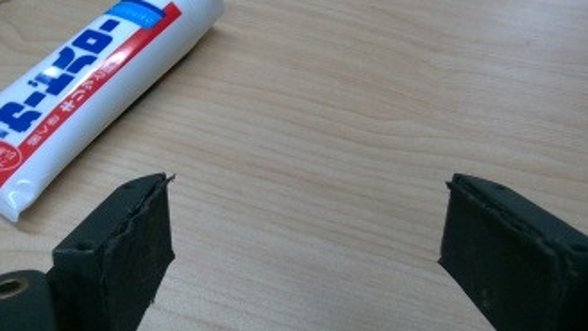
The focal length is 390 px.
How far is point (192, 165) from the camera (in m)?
0.177
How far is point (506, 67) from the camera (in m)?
0.219
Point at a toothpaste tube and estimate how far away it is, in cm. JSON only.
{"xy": [6, 151], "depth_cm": 15.9}
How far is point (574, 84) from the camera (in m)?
0.211
